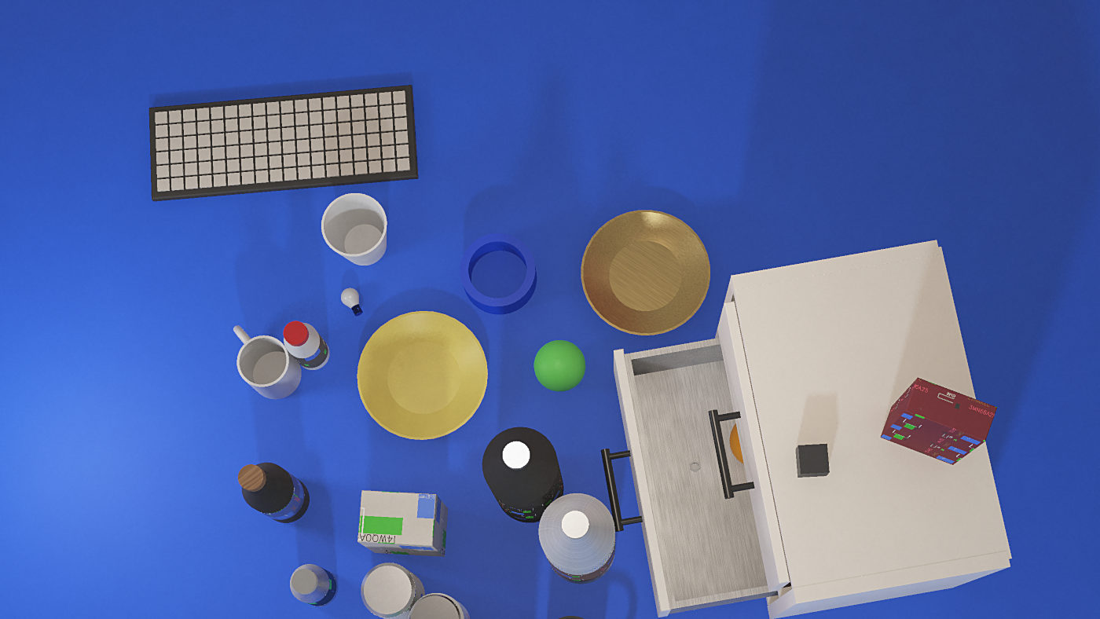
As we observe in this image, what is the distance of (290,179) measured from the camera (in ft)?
7.801

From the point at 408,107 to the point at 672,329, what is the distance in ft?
1.533

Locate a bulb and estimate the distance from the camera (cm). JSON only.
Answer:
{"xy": [351, 300], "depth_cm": 233.3}

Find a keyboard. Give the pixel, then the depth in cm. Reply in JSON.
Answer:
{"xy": [283, 143], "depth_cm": 238.9}

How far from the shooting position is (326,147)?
2.386 m

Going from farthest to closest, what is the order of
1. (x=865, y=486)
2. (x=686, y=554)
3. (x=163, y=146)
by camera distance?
(x=163, y=146) > (x=686, y=554) > (x=865, y=486)

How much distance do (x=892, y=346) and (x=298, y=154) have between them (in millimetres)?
864

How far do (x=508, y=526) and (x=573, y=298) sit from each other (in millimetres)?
310

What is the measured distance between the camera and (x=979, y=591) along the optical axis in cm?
224.2

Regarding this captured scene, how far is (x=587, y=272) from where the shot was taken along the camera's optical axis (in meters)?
2.331

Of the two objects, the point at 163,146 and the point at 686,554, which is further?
the point at 163,146

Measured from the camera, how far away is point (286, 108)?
240.0 centimetres

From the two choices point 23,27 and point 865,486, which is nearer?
point 865,486

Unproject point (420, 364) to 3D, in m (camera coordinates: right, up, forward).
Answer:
(-0.169, -0.071, 2.329)

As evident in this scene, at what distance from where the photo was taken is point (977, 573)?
1933 mm

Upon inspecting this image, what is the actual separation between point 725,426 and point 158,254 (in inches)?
30.98

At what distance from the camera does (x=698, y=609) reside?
7.384 ft

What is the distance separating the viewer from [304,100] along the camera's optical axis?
2401 millimetres

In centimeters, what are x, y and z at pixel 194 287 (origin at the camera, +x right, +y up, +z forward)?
(-47.3, 3.0, 236.7)
